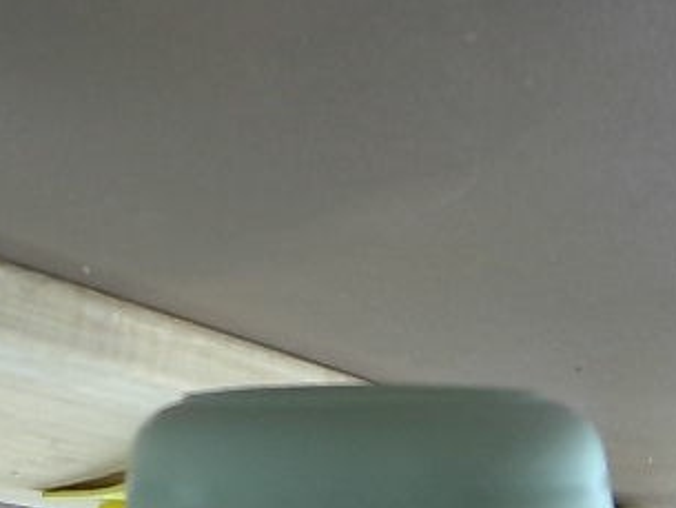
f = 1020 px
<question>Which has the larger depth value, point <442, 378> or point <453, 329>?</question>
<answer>point <442, 378></answer>
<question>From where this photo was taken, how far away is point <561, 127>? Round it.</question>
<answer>15 cm</answer>
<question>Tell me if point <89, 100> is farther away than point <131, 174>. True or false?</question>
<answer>false</answer>
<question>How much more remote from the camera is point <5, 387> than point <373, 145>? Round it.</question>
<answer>10 cm</answer>
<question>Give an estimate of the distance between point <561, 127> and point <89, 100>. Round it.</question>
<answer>7 cm</answer>
